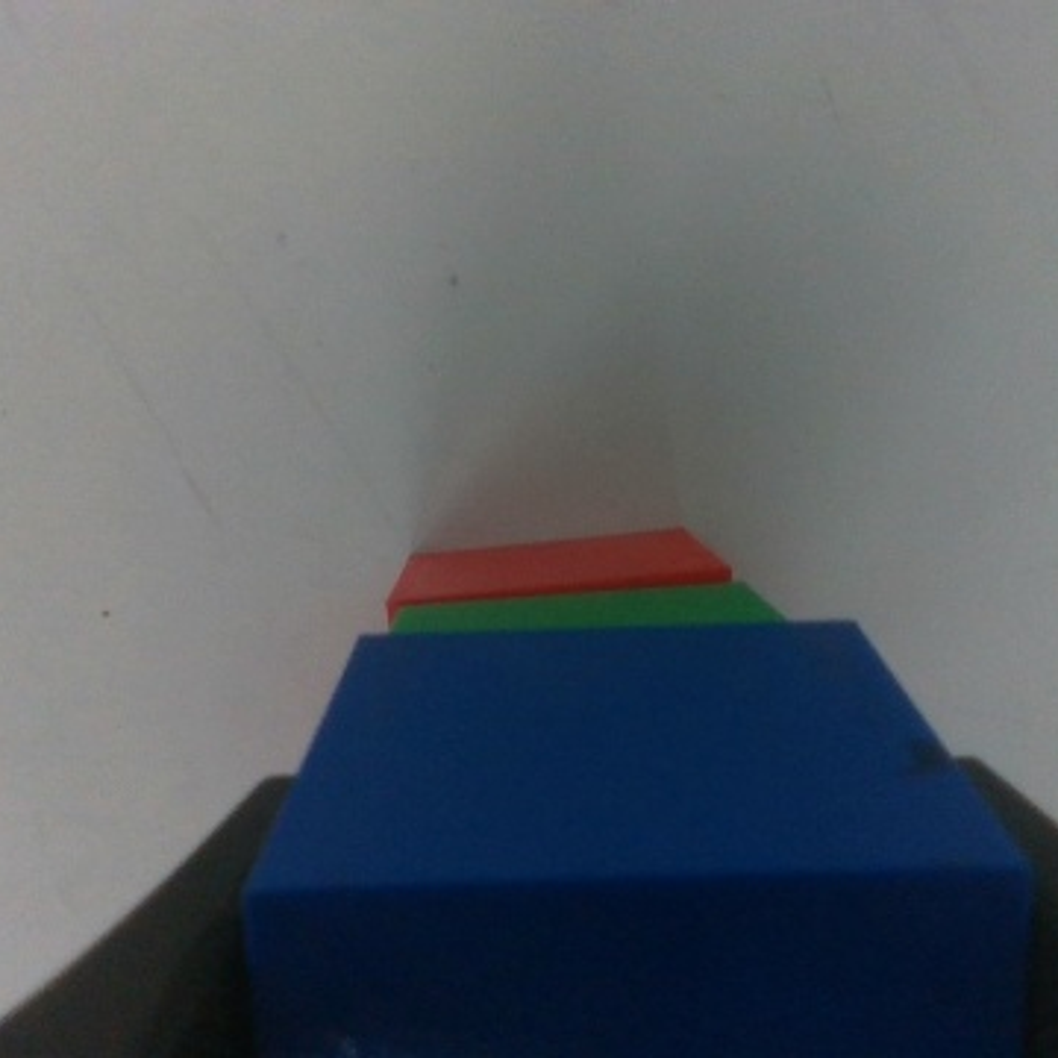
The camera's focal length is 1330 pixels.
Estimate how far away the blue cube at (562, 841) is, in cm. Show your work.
True span ≈ 5.4 cm
Edges: (268, 841), (1012, 841)
Span in the image = 1012 - 268 = 744 px
Depth = focal length · true span / span in the image = 1330 · 5.4 / 744 = 9.7 cm
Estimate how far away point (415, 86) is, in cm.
22.3
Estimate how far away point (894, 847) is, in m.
0.098
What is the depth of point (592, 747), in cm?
11.7
